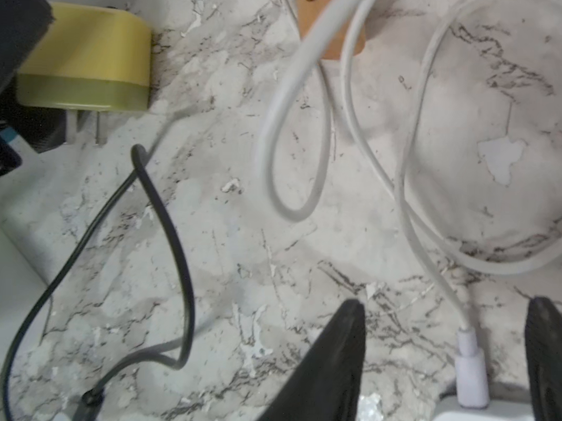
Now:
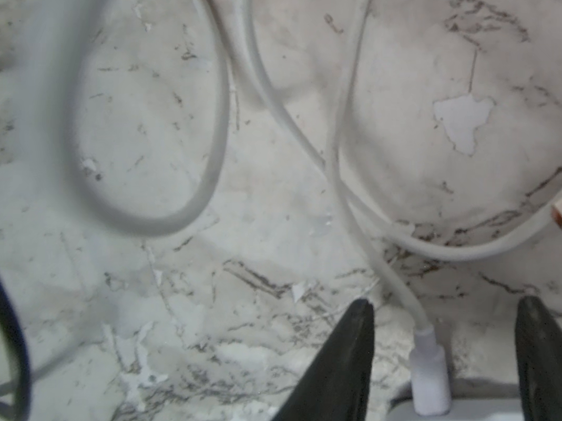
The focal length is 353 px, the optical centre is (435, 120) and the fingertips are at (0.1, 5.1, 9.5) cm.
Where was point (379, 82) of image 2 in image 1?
[436, 126]
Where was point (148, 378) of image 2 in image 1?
[259, 351]
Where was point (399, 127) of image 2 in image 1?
[451, 162]
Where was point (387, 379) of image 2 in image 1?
[437, 374]
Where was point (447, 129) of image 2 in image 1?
[488, 164]
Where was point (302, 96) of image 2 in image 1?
[380, 136]
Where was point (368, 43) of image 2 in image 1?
[429, 96]
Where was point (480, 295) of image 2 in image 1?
[515, 307]
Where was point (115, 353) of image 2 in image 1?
[239, 328]
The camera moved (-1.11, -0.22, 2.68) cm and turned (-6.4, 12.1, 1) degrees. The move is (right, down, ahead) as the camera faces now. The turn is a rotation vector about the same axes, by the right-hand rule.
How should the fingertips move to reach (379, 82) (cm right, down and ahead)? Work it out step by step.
In image 1: (436, 126)
Lens distortion: small
With the camera's turn undone = (436, 126) rotated by (6.4, -12.1, -1) degrees = (360, 87)
Shift in x = 360 - 379 = -19 px
Pixels from centre = 360 - 435 = -75 px
Depth = (focal length * move right - pixels from centre * move ahead) / shift = (353 * (-1.11) - (-75) * 2.68) / (-19) = (-391.83 - (-201)) / (-19) = -190.83 / (-19) = 10.0 cm
Right of the camera = (x - centre x) * depth / focal length = (379 - 435) * 10.0 / 353 = -1.6 cm
Down from the camera = (y - centre y) * depth / focal length = (82 - 120) * 10.0 / 353 = -1.1 cm
From the fingertips = (right, down, depth) - fingertips = (-1.6, -1.1, 10.0) - (0.1, 5.1, 9.5) = (-1.7, -6.2, 0.5) cm
Is that point where the fingertips would close? no
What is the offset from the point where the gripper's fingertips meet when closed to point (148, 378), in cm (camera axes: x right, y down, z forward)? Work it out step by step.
In image 1: (259, 351)
Lens distortion: small
With the camera's turn undone = (259, 351) rotated by (6.4, -12.1, -1) degrees = (175, 328)
Shift in y = 328 - 378 = -50 px
Pixels from centre = 328 - 120 = 208 px
Depth = (focal length * move down - pixels from centre * move ahead) / shift = (353 * (-0.22) - 208 * 2.68) / (-50) = (-77.66 - 557.44) / (-50) = -635.1 / (-50) = 12.7 cm
Right of the camera ~ -10.4 cm
Down from the camera ~ 8.7 cm
From the fingertips = (right, down, depth) - fingertips = (-10.4, 8.7, 12.7) - (0.1, 5.1, 9.5) = (-10.5, 3.6, 3.2) cm
Is that point where the fingertips would close? no
